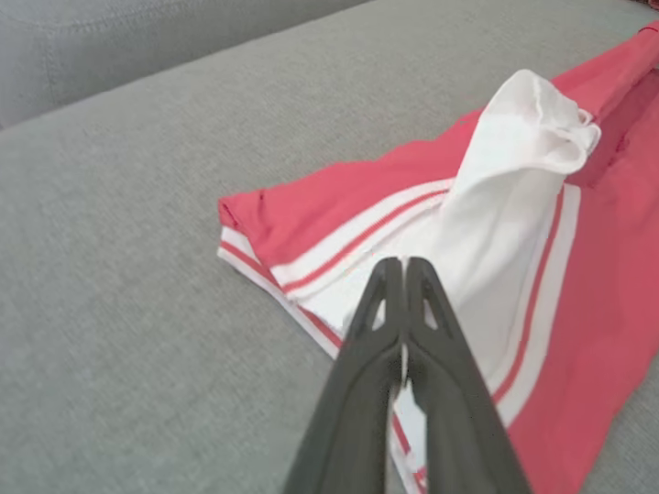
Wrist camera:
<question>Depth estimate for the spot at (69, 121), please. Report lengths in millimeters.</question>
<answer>291</answer>
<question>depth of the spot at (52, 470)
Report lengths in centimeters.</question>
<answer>16.2</answer>
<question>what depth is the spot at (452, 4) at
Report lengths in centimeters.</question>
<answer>38.3</answer>
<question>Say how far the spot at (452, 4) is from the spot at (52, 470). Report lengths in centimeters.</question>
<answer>41.9</answer>
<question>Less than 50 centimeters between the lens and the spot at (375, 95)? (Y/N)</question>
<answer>Y</answer>
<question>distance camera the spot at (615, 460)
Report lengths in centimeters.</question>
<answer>16.0</answer>
